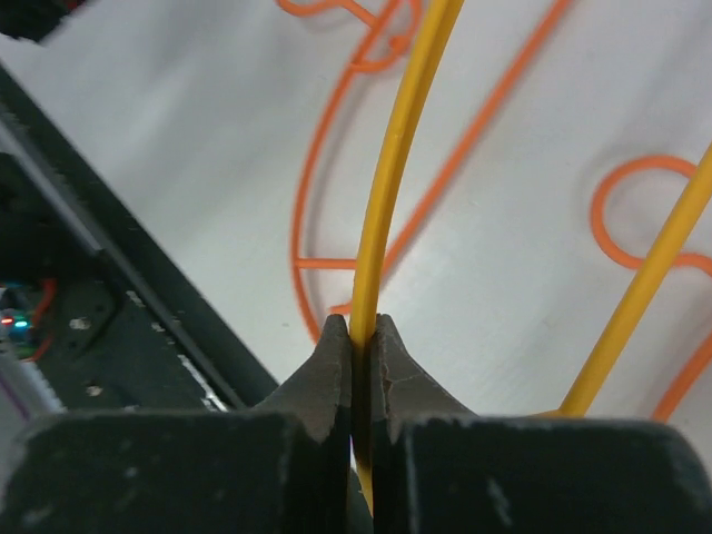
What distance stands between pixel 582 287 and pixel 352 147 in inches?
6.57

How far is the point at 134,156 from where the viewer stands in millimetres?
387

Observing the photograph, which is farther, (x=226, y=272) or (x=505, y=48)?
(x=226, y=272)

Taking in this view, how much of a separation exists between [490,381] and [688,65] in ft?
0.668

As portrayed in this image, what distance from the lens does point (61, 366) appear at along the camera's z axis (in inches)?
15.48

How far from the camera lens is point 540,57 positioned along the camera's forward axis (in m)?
0.279

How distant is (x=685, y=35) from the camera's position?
0.253 metres

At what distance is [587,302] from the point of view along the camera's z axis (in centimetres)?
26.3

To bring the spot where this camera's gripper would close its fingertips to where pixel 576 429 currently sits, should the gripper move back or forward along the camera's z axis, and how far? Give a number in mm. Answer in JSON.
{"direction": "back", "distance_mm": 116}

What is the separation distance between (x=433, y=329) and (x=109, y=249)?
26.9 cm

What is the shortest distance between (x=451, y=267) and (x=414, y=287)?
2.6 centimetres

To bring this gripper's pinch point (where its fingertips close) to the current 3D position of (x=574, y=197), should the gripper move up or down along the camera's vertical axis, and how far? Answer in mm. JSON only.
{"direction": "up", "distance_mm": 57}

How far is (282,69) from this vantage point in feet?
1.120

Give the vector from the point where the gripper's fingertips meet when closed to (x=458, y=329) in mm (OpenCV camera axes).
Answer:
(60, 21, 139)

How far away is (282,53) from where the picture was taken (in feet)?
1.122

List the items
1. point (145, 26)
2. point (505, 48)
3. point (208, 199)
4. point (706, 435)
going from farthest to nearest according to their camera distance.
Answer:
point (145, 26) → point (208, 199) → point (505, 48) → point (706, 435)

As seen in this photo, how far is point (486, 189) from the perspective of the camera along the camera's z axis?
28.6 centimetres

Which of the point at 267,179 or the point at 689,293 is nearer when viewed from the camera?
the point at 689,293

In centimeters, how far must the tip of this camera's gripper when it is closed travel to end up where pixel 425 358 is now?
15.6

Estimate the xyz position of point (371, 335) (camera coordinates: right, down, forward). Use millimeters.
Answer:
(4, 17, 119)

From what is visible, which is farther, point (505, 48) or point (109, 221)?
point (109, 221)

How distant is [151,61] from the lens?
384mm

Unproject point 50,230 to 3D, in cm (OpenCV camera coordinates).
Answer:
(-24.9, -2.9, 39.7)

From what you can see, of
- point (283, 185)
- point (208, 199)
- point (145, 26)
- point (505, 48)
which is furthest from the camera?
point (145, 26)

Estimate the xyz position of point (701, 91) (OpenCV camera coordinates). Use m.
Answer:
(0.183, -0.093, 0.249)

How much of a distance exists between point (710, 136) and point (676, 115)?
0.020 meters

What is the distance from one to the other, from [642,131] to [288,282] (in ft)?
0.760
